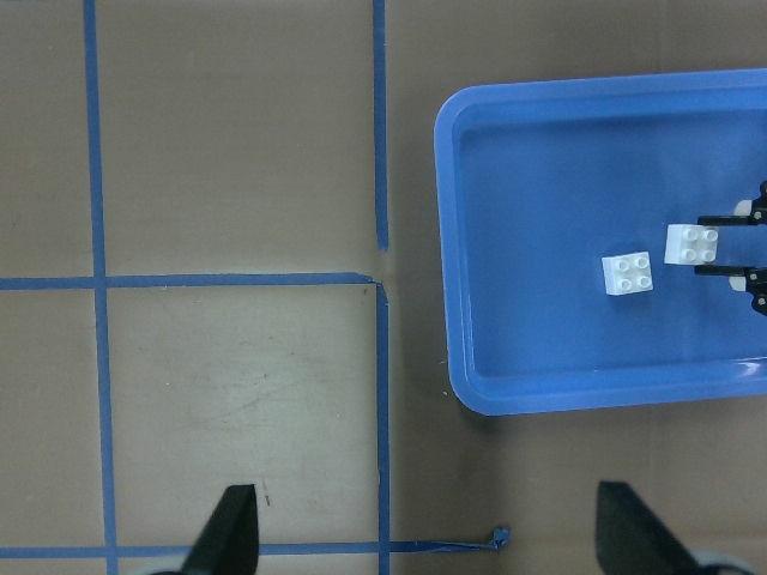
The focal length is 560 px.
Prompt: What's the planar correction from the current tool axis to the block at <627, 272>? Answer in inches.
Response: Shift 7.3in to the right and 1.5in up.

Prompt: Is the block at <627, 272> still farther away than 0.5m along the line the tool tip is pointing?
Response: no

